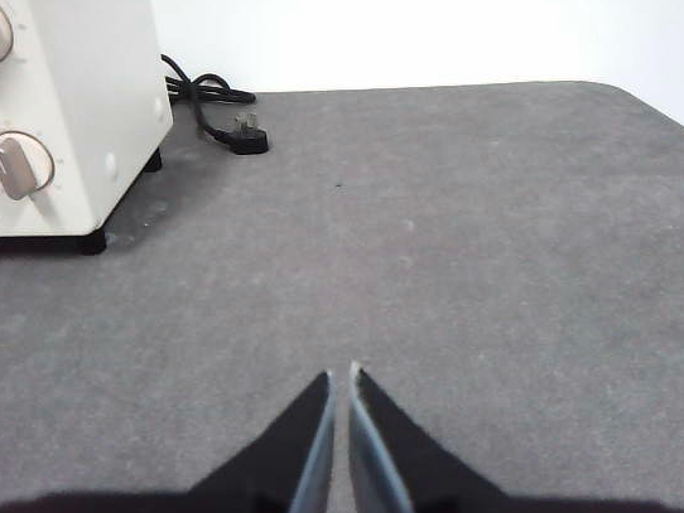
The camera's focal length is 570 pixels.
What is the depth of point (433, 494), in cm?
7.8
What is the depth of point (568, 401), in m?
0.288
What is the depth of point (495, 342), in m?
0.325
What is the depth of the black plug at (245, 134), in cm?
57.0
